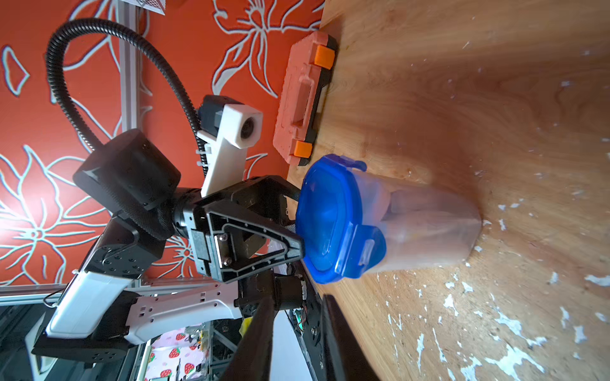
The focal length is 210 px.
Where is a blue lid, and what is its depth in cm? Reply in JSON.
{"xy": [344, 245], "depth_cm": 12.7}
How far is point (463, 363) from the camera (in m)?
0.190
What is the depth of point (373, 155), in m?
0.325
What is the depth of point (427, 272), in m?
0.229
